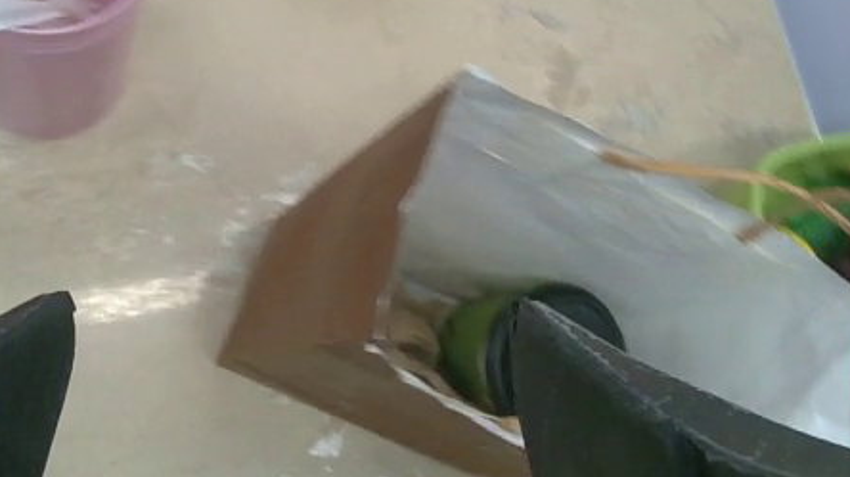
Distance from the jaw tips to the pink cup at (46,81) along the approach axis? In inches, please. Answer: 9.0
What's the distance between the gripper's fingertips and the bag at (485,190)? In inches, please. Answer: 9.4
On which side, left or right, of the fingers is the pink cup? Answer: left
